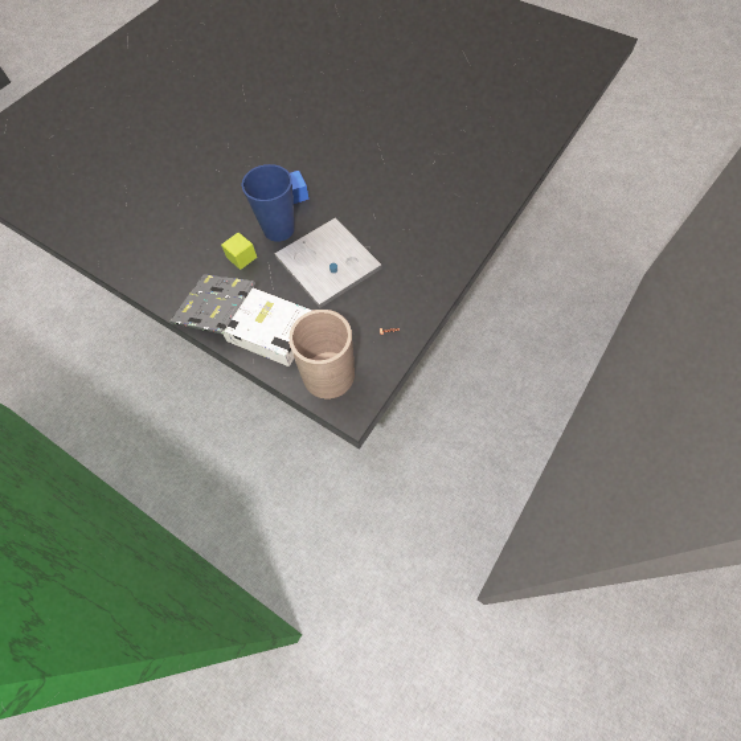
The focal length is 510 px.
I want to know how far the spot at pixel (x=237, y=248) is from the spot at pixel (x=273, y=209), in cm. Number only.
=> 8.4
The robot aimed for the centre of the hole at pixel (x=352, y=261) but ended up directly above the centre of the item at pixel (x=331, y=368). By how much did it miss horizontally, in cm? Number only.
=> 19.8
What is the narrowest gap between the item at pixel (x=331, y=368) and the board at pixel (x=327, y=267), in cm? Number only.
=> 7.8
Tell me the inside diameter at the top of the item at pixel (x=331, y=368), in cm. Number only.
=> 6.9
